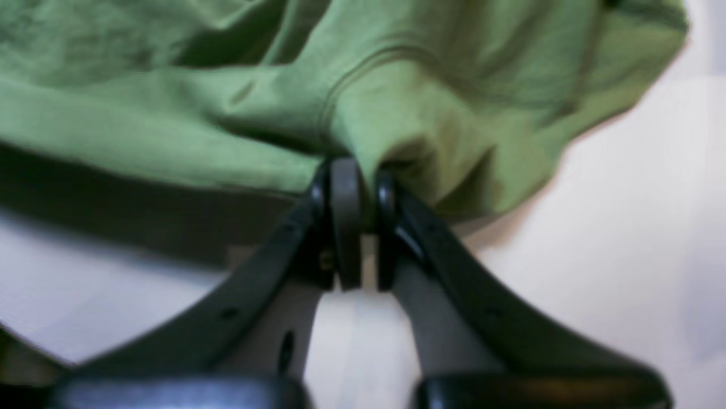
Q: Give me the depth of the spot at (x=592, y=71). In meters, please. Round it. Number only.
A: 0.18
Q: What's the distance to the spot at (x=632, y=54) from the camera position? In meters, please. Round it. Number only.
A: 0.18
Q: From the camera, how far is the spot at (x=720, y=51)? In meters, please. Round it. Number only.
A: 0.19
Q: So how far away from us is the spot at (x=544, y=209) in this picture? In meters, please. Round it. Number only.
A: 0.18
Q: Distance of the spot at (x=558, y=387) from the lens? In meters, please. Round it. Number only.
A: 0.04
